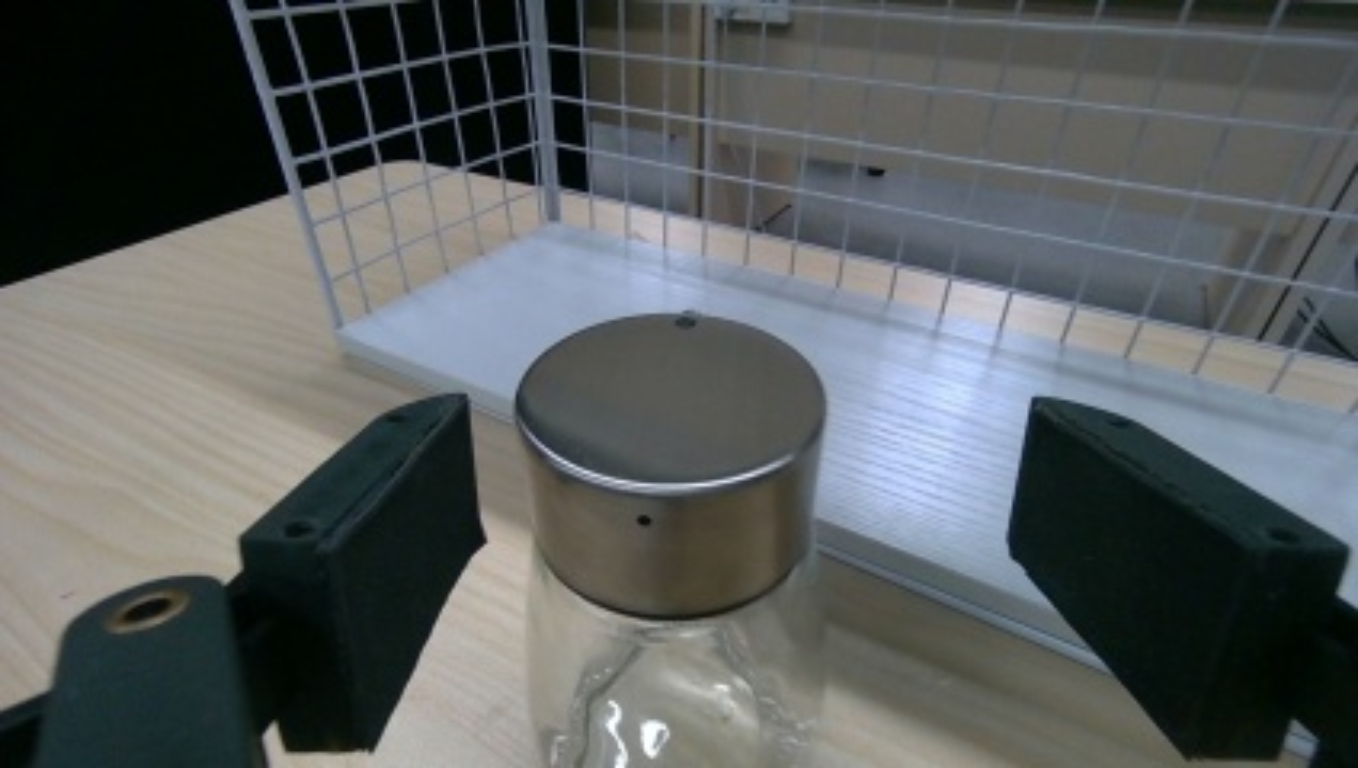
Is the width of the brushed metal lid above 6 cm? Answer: no
